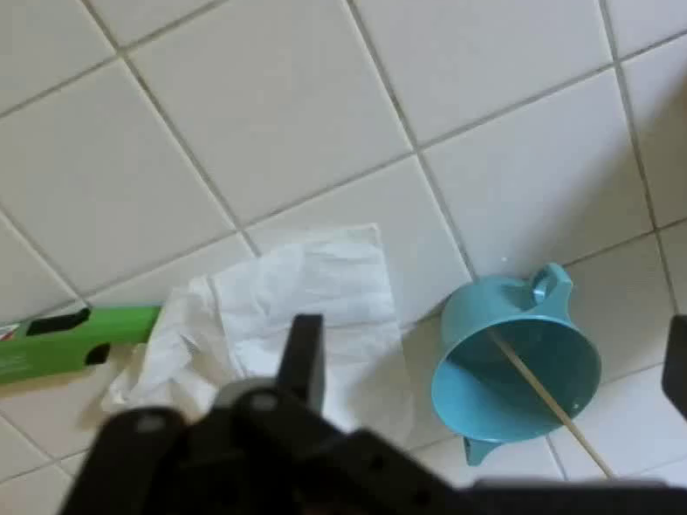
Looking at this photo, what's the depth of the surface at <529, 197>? 36.4 cm
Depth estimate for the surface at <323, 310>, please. 39.1 cm
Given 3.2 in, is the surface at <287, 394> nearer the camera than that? no
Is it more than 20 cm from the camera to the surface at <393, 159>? yes
